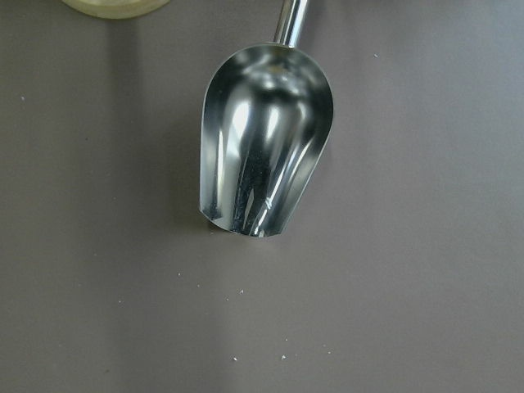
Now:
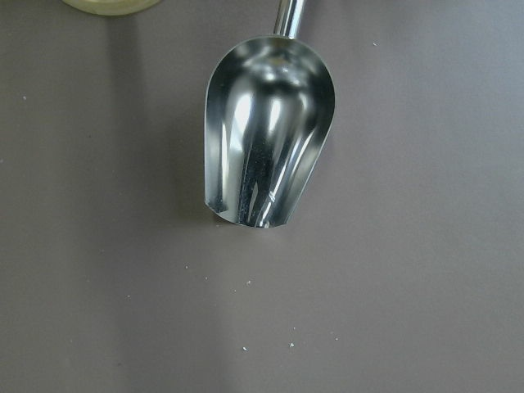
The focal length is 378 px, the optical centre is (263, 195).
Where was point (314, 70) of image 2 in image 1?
[314, 80]
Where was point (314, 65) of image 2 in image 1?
[314, 75]
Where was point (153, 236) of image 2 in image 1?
[146, 241]
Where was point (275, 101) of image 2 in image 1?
[273, 109]
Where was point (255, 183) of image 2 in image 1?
[251, 191]
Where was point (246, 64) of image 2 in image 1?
[245, 71]
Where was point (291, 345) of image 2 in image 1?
[283, 357]
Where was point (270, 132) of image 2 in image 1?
[268, 140]
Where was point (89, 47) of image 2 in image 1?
[89, 49]
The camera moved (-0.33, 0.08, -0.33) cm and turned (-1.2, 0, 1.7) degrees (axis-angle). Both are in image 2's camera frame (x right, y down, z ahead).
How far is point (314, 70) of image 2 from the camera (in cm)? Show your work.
Same point in image 1: (314, 80)
Lens distortion: small
With the camera's turn undone = (314, 80) rotated by (1.2, 0, -1.7) degrees = (311, 70)
Shift in x = 311 - 314 = -3 px, too small to triangulate
Depth: about 27.9 cm
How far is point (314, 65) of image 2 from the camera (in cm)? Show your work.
Same point in image 1: (314, 75)
Lens distortion: small
With the camera's turn undone = (314, 75) rotated by (1.2, 0, -1.7) degrees = (311, 65)
Shift in x = 311 - 314 = -3 px, too small to triangulate
Depth: about 27.6 cm
